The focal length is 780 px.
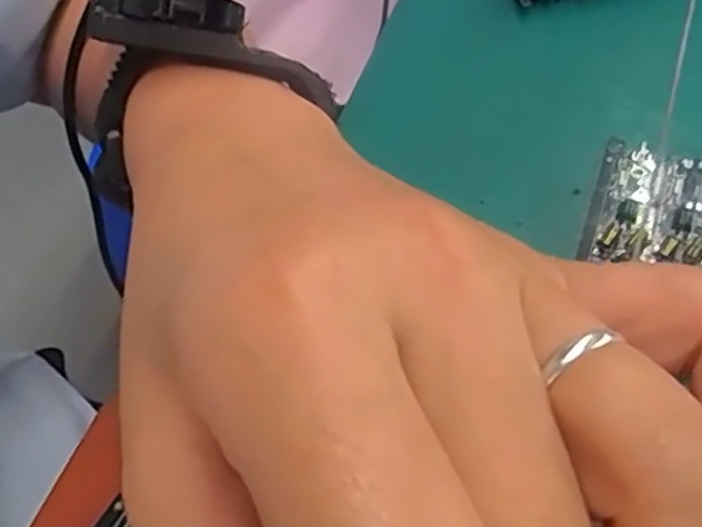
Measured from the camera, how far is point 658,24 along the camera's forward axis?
1.073ft

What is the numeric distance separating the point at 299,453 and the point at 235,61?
0.434ft

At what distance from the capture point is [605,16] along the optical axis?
33.2 centimetres

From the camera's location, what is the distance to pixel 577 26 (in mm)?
335

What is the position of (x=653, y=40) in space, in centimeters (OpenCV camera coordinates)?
(13.1, -9.6, 32.7)

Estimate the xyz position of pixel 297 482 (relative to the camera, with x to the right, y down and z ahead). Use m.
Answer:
(-0.006, 0.023, 0.085)

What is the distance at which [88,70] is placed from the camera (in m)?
0.27

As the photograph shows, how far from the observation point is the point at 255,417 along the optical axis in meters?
0.09

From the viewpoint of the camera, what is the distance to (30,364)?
40.5cm

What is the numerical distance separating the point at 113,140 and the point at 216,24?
1.56 inches

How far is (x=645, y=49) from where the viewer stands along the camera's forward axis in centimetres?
32.8

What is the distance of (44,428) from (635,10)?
0.32 m

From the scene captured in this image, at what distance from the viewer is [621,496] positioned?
3.72 inches

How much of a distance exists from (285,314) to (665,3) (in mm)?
298

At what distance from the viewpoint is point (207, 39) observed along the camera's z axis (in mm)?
193

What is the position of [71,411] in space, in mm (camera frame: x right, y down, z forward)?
(-133, 70, 388)
